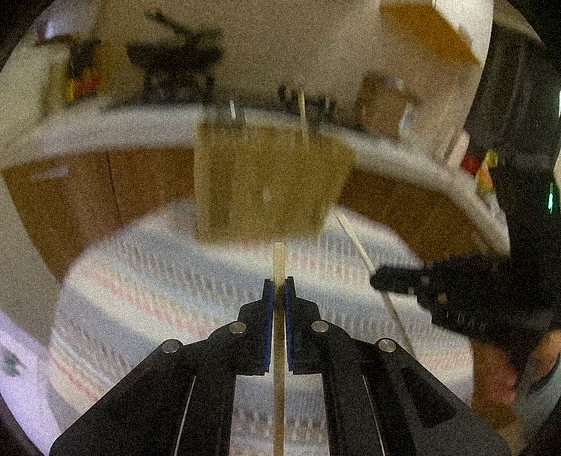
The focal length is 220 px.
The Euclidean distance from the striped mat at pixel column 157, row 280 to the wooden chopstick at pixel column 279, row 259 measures 16.2 cm.
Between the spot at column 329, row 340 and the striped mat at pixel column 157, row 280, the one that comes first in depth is the spot at column 329, row 340.
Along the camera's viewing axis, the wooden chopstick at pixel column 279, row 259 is 13.9 cm out.
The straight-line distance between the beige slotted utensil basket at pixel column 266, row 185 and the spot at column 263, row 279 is 10.9 cm.
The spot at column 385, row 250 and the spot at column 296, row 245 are 16.6 cm apart.
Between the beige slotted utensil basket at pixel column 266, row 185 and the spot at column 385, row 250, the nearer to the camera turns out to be the beige slotted utensil basket at pixel column 266, row 185.
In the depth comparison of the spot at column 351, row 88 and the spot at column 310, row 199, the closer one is the spot at column 310, row 199.
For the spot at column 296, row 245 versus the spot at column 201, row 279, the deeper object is the spot at column 296, row 245.
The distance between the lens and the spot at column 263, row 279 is 25.2 cm.
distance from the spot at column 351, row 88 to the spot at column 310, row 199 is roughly 95.0 cm
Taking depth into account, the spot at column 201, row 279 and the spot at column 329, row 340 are 19.7 cm apart.
